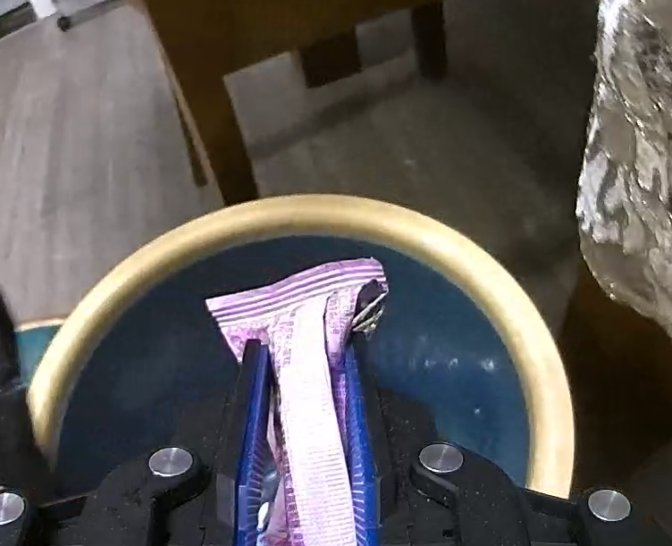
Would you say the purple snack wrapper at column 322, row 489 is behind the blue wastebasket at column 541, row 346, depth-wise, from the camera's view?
no
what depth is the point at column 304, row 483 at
9.8 cm
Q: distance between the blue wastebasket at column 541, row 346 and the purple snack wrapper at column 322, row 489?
15.8 cm
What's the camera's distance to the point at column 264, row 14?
26.0 cm
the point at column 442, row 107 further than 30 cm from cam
yes
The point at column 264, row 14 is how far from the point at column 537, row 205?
45.0 cm
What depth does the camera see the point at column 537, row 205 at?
61.2 cm
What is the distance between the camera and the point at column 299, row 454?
10.1 cm
